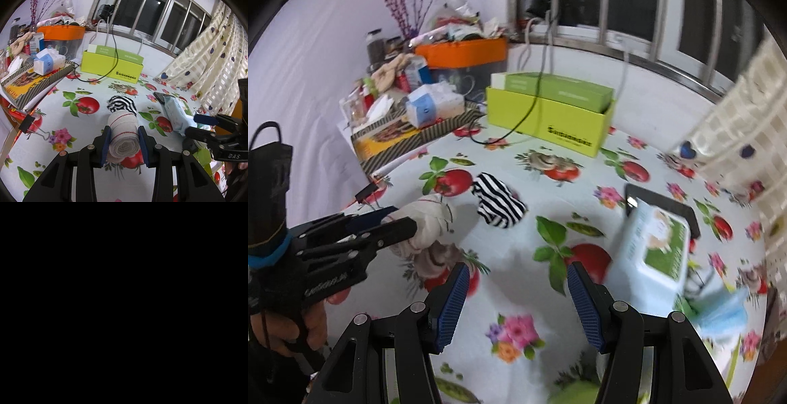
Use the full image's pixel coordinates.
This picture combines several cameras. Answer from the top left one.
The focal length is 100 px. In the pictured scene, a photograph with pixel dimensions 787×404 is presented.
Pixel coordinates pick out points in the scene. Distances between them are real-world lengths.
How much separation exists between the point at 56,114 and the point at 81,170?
192mm

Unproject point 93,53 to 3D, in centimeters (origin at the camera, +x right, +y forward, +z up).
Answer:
(-12.2, 33.6, 20.7)

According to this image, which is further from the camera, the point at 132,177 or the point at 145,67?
the point at 145,67

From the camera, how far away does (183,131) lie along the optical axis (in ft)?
0.75

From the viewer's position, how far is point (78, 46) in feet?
1.58

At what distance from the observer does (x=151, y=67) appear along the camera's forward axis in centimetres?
56.2

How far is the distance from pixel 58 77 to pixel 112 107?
0.805 ft

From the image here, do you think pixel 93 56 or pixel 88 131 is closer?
pixel 88 131

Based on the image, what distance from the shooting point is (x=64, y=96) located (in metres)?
0.24

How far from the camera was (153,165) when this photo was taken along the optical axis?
0.06 meters

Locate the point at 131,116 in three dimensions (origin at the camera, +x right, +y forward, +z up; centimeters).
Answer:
(1.2, 13.8, -1.8)

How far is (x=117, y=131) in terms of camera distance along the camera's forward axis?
110mm

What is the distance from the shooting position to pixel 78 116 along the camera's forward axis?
210 millimetres

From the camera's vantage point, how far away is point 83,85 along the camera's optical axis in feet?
1.01

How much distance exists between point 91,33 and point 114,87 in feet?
1.32

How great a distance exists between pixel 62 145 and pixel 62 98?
141 millimetres

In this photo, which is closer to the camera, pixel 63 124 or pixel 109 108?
pixel 63 124
